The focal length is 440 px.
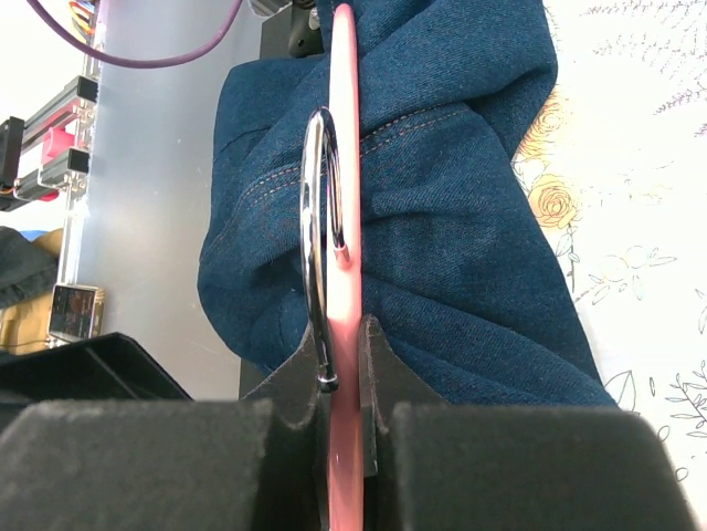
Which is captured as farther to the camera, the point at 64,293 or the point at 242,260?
the point at 64,293

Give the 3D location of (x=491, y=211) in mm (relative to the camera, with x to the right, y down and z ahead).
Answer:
(57, -24, 180)

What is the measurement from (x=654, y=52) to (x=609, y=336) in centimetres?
13.0

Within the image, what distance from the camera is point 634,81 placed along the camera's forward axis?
0.20 m

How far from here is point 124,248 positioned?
1.687 feet

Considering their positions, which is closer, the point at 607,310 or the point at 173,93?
the point at 607,310

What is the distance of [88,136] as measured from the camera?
63.3 cm

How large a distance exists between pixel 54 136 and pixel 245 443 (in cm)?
81.5

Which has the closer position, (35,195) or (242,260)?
(242,260)

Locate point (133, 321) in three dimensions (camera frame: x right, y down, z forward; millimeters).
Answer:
(-244, 56, 477)

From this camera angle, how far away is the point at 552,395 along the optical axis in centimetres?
16.8

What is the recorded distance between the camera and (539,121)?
22.3 cm

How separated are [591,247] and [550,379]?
7.1 cm

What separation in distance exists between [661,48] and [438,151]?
115 mm

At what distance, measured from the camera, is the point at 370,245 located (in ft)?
0.58

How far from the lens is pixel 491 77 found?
0.615ft

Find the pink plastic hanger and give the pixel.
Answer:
[345, 133]

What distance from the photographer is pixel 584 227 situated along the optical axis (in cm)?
20.4

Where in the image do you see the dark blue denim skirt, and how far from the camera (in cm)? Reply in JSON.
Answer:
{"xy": [442, 221], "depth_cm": 18.0}
